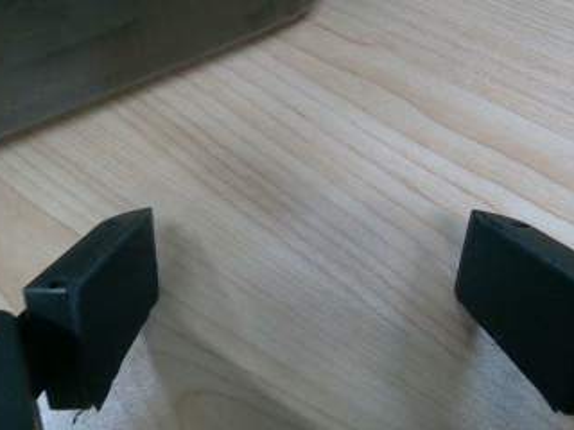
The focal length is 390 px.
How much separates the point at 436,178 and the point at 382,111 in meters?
0.03

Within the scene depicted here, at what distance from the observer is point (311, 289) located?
102 millimetres

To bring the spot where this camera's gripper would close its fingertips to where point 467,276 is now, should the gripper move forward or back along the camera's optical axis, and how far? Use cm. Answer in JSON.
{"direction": "back", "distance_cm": 2.2}

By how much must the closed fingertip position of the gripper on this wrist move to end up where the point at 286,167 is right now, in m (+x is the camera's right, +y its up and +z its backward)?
(-0.004, 0.021, -0.007)

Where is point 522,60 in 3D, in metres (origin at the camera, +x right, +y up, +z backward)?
(0.086, 0.057, -0.145)

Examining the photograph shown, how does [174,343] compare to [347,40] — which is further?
[347,40]

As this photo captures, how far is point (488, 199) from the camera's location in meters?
0.12

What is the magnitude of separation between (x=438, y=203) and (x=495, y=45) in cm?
7.6

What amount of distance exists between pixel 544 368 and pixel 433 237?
46 millimetres

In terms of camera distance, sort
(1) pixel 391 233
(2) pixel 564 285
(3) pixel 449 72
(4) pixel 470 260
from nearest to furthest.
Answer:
(2) pixel 564 285
(4) pixel 470 260
(1) pixel 391 233
(3) pixel 449 72

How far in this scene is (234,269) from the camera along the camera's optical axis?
10.3 centimetres

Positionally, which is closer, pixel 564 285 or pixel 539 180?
pixel 564 285

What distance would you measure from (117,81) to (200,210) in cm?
5.5

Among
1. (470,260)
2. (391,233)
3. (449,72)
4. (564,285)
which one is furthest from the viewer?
(449,72)

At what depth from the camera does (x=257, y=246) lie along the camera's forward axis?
0.350ft

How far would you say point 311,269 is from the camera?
0.10 m

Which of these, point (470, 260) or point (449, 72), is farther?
point (449, 72)

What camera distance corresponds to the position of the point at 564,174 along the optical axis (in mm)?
122

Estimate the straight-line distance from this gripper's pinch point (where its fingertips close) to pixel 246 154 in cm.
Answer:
3.1

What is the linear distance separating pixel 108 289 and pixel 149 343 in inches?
1.27

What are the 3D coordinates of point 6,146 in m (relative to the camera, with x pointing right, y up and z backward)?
(-0.090, 0.022, -0.120)

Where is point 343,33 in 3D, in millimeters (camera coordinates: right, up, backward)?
(21, 70, -150)

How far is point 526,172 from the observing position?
121 mm

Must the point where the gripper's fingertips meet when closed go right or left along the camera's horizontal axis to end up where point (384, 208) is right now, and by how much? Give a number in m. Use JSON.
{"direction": "right", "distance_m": 0.025}

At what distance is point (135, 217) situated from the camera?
0.08 meters

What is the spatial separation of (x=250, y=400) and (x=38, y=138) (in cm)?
10.3

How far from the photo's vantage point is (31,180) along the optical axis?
4.50 inches
